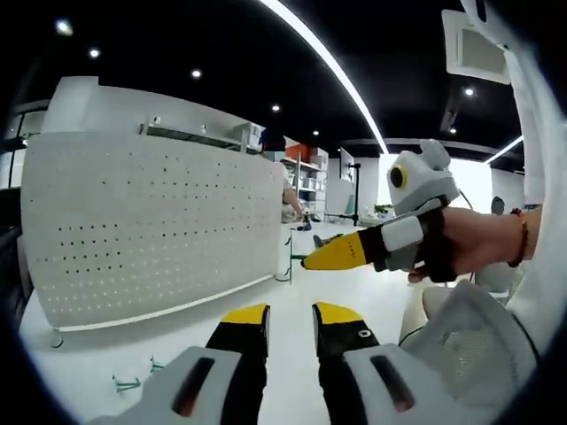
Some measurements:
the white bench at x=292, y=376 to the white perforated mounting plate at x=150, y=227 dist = 36.1 cm.
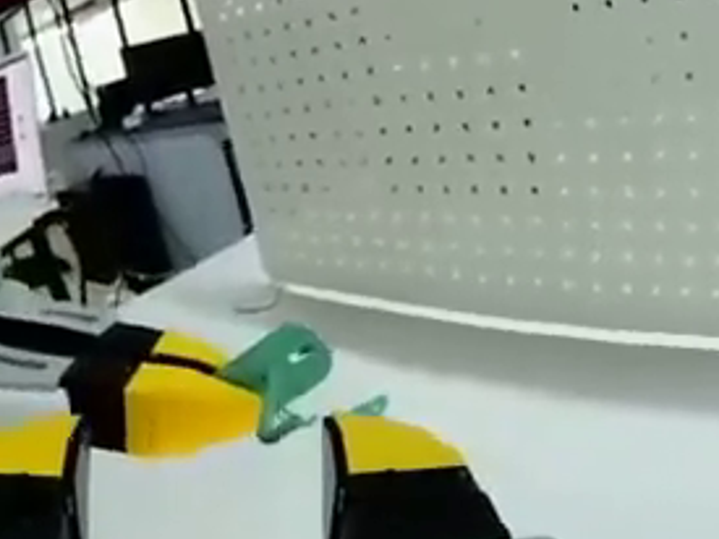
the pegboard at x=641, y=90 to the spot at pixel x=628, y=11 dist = 5.2 cm.
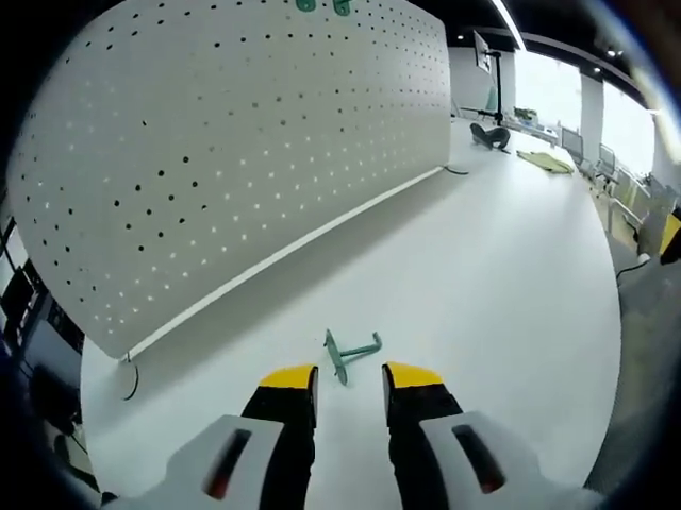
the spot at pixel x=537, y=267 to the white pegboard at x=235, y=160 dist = 35.6 cm.
